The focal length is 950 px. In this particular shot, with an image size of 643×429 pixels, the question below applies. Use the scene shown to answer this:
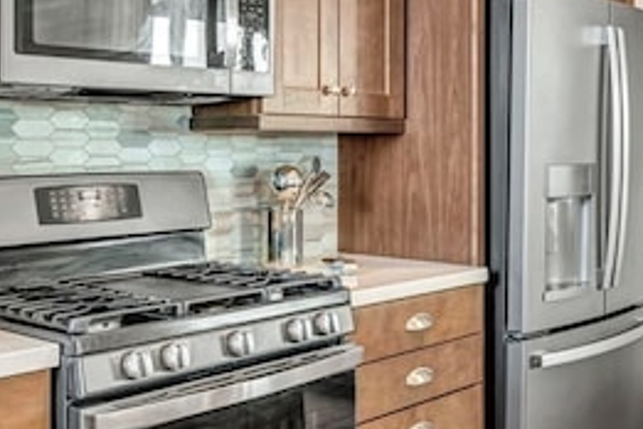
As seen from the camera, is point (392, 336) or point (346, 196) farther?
point (346, 196)

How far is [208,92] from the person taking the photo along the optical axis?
2.47 meters

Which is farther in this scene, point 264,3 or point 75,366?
point 264,3

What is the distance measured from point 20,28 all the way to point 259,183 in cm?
105

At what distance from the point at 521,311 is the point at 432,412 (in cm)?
41

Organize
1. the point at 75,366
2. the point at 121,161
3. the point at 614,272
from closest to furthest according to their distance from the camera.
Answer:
the point at 75,366, the point at 121,161, the point at 614,272

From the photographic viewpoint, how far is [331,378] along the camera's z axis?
2.33 metres

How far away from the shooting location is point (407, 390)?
2660 mm

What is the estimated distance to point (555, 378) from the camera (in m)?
2.96

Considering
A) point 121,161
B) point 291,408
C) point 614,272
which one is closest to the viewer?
point 291,408

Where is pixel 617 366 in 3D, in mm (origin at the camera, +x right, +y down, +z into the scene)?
(1020, 524, 3211)

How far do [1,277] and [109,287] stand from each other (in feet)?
0.81

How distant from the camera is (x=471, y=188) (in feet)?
9.44

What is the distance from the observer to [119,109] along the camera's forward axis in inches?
105

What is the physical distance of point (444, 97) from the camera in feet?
9.60

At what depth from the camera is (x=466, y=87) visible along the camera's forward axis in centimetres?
286

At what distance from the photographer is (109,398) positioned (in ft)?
6.30

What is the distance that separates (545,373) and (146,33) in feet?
5.13

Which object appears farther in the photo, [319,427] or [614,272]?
[614,272]

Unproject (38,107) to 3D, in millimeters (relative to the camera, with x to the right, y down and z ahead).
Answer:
(-708, -276, 2497)

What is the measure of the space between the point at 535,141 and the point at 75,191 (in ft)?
4.32

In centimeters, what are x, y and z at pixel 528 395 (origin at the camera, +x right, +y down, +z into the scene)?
(63, 55, 288)

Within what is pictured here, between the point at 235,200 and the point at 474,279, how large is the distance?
0.77m
